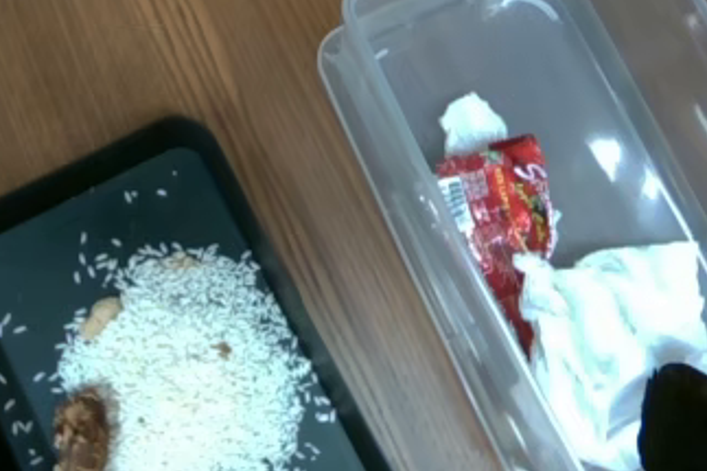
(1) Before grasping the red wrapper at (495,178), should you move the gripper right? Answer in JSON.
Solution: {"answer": true}
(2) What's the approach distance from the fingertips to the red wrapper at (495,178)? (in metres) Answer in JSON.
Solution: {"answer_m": 0.287}
